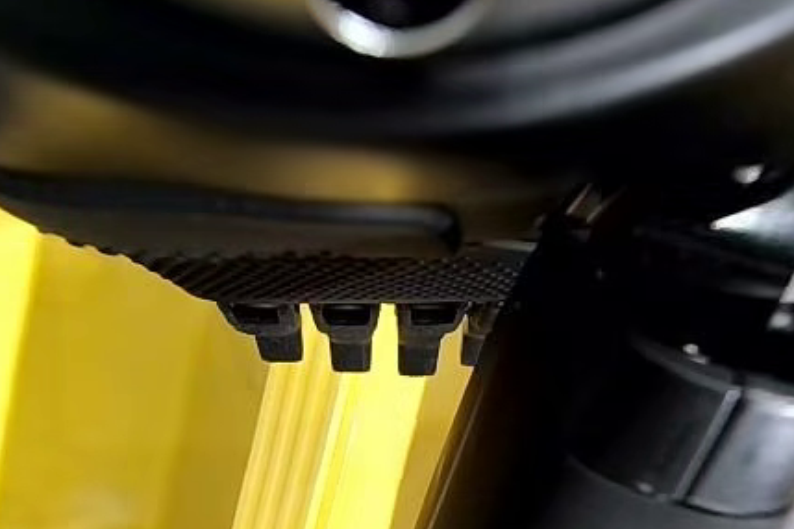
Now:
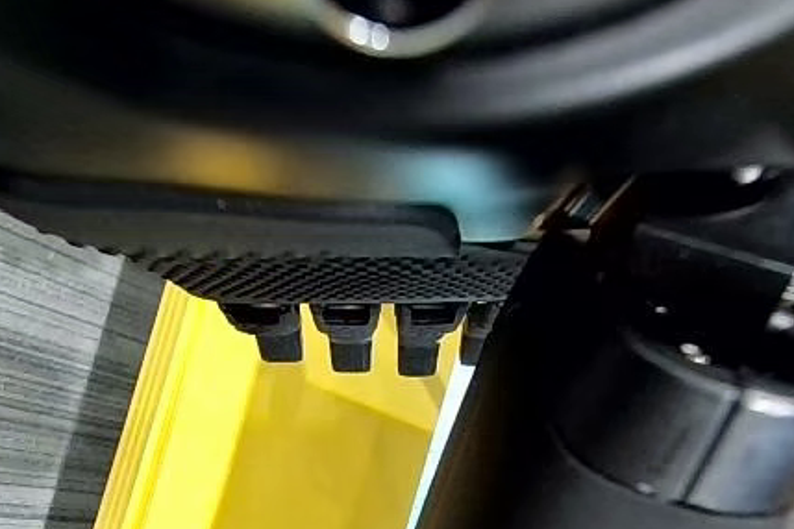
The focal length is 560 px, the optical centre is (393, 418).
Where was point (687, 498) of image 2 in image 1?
on the gripper
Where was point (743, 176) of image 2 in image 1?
on the gripper
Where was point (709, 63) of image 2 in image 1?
on the gripper
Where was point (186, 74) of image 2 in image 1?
on the gripper
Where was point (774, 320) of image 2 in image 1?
on the gripper
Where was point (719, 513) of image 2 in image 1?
on the gripper
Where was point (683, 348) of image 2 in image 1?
on the gripper
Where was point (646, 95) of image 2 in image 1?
on the gripper
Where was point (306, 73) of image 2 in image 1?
on the gripper
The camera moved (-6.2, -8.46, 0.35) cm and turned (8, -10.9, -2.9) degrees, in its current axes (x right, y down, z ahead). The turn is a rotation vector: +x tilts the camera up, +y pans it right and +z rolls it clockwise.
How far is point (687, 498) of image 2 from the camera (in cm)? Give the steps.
In image 1: it moves with the camera, so can't triangulate
Estimated depth ≈ 5.5 cm
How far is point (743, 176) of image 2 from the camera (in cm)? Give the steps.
In image 1: it moves with the camera, so can't triangulate
Estimated depth ≈ 5.3 cm
